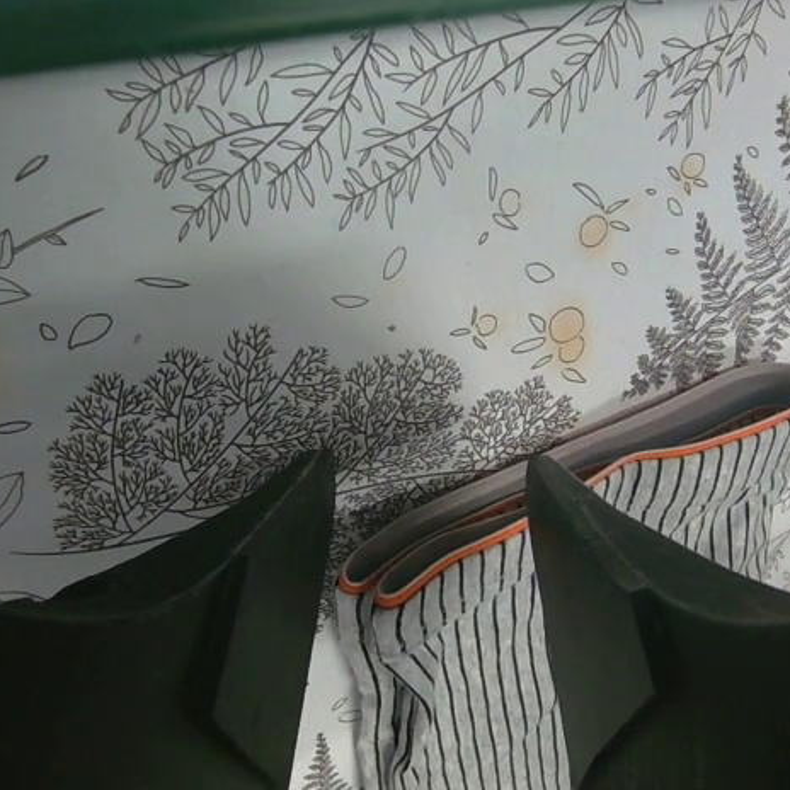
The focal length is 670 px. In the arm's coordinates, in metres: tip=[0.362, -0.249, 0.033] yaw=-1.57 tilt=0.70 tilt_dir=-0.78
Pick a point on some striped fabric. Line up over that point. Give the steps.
Striped fabric: pixel (445, 646)
Spot straight below the gripper: (400, 444)
Gap right in the image ≈ 0.007 m
Gap up in the image ≈ -0.058 m
Image right, in the arm's axes = (cos(yaw), sin(yaw)) = (cos(-1.57), sin(-1.57)) = (0.001, -1.000)
Image up, in the arm's axes = (-sin(yaw), cos(yaw)) = (1.000, 0.001)
Move = gap right × image right + gap up × image up = 0.007 × (0.001, -1.000) + (-0.058) × (1.000, 0.001) = (-0.058, -0.007) m
Target = tip + move = (0.362, -0.249) + (-0.058, -0.007) = (0.304, -0.256) m
Length of the move = √((-0.058)² + (-0.007)²) = 0.058 m
Lined up already (within 0.02 m)? 0.058 ≥ 0.02, so no
